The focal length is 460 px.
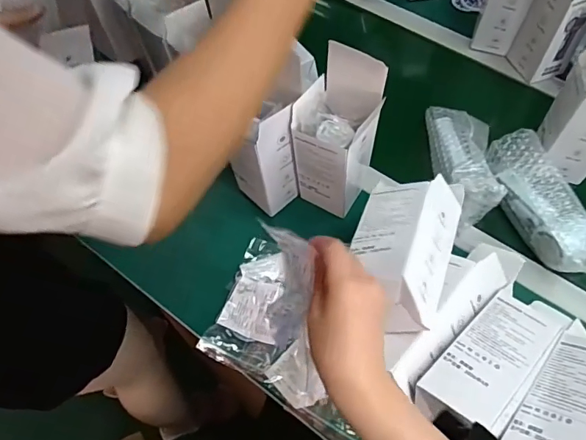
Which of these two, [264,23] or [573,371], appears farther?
[573,371]

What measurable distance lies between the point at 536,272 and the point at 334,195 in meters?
0.283

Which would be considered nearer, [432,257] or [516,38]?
[432,257]

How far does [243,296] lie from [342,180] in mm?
193

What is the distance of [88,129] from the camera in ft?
0.835

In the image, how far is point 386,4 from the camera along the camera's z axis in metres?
0.873

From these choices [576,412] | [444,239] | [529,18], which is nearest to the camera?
[576,412]

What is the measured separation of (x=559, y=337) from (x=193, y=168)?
0.408 m

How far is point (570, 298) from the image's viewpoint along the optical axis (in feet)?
1.890

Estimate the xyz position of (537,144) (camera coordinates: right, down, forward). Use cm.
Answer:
(34.0, -10.5, 61.5)

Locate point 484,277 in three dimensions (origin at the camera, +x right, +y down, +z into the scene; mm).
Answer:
(214, 64, 504)

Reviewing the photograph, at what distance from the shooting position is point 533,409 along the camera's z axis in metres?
0.415

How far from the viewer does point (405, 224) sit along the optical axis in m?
0.465

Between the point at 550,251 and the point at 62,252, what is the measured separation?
60.8 centimetres

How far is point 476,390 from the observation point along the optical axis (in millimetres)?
410

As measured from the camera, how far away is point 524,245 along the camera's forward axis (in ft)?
2.036

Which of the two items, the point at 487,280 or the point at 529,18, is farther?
the point at 529,18

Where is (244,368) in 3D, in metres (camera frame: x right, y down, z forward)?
(-0.056, 0.176, 0.563)

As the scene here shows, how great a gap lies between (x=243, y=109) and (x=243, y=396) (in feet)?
3.147

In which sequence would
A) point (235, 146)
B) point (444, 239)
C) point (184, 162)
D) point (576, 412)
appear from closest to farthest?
1. point (184, 162)
2. point (235, 146)
3. point (576, 412)
4. point (444, 239)

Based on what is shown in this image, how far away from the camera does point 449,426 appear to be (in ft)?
1.121

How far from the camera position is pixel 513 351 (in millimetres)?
443

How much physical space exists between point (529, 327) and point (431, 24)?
609 millimetres
